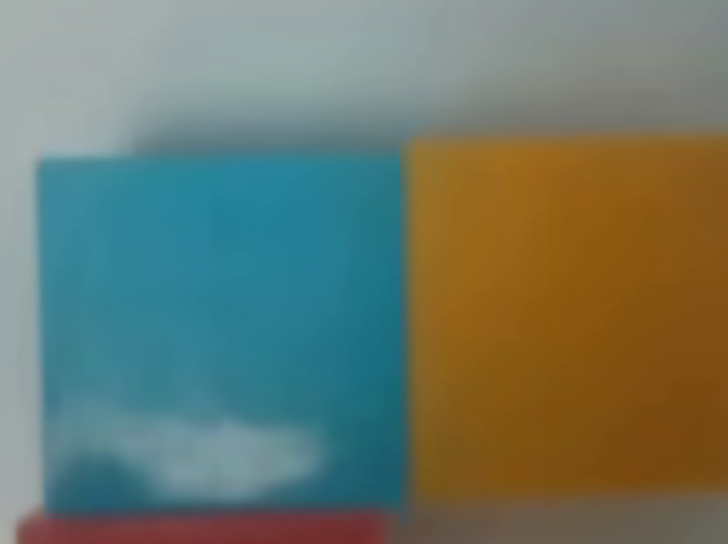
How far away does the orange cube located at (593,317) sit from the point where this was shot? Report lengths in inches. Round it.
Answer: About 7 in
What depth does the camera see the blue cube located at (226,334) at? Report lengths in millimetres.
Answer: About 183 mm
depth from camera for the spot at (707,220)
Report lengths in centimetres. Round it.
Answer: About 18 cm
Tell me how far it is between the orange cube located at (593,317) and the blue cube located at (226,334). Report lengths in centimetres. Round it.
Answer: About 4 cm
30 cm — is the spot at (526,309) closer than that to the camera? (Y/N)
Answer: Y
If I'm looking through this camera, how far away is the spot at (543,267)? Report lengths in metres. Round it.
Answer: About 0.18 m
